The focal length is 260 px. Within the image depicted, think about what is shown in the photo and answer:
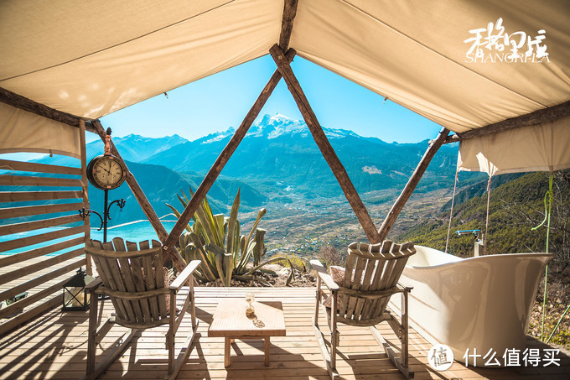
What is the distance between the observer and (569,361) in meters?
2.01

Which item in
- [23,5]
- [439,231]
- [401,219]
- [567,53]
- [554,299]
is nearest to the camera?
[23,5]

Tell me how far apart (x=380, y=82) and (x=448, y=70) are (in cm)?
102

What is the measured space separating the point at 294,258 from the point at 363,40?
4.37 metres

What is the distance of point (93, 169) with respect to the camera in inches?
105

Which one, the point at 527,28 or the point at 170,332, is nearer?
the point at 527,28

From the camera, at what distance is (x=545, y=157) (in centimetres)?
239

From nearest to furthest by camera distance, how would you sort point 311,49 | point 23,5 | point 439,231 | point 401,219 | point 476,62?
point 23,5 < point 476,62 < point 311,49 < point 439,231 < point 401,219

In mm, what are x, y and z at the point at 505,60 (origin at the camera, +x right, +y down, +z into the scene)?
(1419, -832, 1654)

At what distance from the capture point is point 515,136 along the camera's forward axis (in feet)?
8.86

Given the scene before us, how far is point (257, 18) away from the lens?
2.36 m

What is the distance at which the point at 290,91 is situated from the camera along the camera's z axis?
10.5ft

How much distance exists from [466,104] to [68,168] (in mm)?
4442

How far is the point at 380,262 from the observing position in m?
1.78

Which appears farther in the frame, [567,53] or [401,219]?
[401,219]

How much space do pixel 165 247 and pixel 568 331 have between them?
4648 mm

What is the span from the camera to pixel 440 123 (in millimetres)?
3408

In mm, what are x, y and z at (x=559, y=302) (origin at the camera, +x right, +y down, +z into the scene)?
(4172, 1707, 3898)

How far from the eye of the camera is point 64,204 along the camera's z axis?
294cm

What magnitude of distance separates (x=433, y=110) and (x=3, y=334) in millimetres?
4803

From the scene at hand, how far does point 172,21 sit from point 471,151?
363cm

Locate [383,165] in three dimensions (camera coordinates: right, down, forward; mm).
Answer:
(21368, -5274, 55656)
